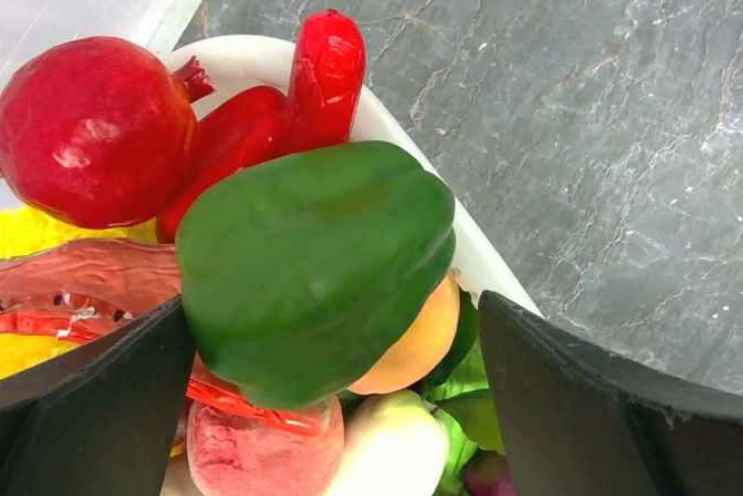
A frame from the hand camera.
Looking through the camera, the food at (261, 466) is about 7 inches away.
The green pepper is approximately 3 inches in width.
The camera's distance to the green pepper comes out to 5 inches.
